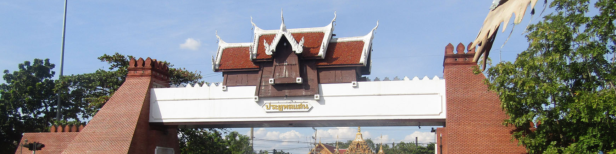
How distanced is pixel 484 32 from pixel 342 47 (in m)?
16.6

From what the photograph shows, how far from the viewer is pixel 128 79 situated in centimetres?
1990

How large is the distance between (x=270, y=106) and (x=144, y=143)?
17.1 feet

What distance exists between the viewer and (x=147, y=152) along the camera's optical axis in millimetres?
19324

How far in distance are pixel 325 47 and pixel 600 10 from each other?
899cm

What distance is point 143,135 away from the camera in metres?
18.9

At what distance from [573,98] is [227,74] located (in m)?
12.1

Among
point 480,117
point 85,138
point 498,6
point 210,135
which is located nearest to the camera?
point 498,6

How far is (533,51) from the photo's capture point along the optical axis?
13337 millimetres

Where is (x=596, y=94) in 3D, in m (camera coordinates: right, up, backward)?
(6.77, -0.42, -11.77)

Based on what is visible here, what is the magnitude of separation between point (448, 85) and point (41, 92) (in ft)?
82.0

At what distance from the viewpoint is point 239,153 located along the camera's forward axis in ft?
168

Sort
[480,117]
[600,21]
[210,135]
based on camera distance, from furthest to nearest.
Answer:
[210,135] → [480,117] → [600,21]

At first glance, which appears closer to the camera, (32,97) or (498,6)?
(498,6)

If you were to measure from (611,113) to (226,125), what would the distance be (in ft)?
41.4

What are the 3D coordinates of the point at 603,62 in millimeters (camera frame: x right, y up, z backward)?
(7352, 358, -12487)

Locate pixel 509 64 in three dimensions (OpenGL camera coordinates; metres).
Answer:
(5.43, 0.34, -13.51)

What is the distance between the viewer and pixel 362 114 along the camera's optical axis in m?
17.4

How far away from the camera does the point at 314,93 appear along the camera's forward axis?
58.5 feet

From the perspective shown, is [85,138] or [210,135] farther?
[210,135]

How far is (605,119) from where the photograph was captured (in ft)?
40.4

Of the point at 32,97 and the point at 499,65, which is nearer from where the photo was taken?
the point at 499,65

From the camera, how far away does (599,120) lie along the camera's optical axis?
11744 mm
